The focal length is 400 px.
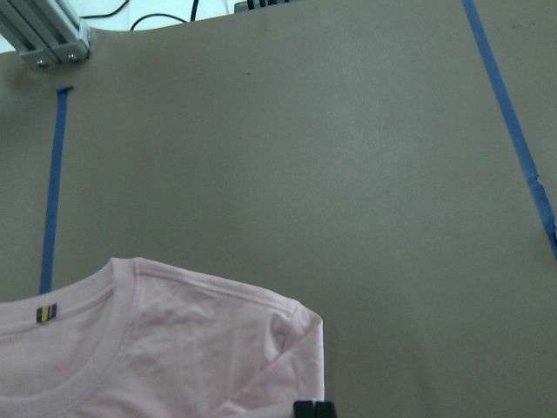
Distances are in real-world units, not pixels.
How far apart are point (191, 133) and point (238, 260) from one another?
12.9 centimetres

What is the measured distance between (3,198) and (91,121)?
4.12 inches

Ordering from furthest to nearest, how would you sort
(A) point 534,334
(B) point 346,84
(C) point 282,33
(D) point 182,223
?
(C) point 282,33, (B) point 346,84, (D) point 182,223, (A) point 534,334

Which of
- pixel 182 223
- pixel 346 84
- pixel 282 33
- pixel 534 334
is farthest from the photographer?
pixel 282 33

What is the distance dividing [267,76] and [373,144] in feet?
0.400

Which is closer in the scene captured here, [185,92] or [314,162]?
[314,162]

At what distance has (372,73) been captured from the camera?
1.207 feet

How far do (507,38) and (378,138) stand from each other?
0.157 metres

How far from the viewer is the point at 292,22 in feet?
1.314

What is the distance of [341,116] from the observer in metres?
0.356

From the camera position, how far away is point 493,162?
12.72 inches

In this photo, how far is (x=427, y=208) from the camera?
316mm

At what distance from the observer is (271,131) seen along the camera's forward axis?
0.358m

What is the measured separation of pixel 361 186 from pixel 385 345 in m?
0.123

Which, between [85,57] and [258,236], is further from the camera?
[85,57]

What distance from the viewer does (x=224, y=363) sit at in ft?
0.942

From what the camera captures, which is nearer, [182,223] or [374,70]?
[182,223]

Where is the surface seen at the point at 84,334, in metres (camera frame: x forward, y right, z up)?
(0.310, -0.150, -0.098)

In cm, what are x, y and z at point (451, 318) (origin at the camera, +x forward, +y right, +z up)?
(28.5, 12.1, -7.8)

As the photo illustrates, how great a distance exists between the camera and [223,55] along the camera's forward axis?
15.58 inches

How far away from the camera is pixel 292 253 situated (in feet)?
1.032

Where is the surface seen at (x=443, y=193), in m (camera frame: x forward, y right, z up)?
(0.319, 0.130, 0.011)

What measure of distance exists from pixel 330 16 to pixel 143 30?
0.193 m
